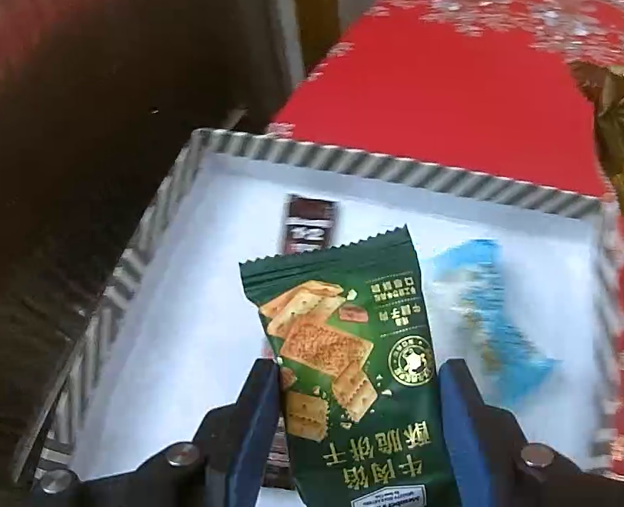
From where the picture was taken, the spot at pixel (193, 113) is about 53.3 centimeters away.
When the spot at pixel (495, 493) and the spot at pixel (454, 500) are compared by camera distance, the farther is the spot at pixel (454, 500).
When the spot at pixel (296, 405) and the spot at pixel (582, 11) are compared by distance to the camera, the closer is the spot at pixel (296, 405).
The distance from the camera to the spot at pixel (318, 56) is 67.9 centimeters.
Measured from the camera, the spot at pixel (98, 254) is 46.4 centimeters away.
The direct distance between the spot at pixel (318, 56) and the spot at pixel (495, 493) works out to 71.8 centimeters.
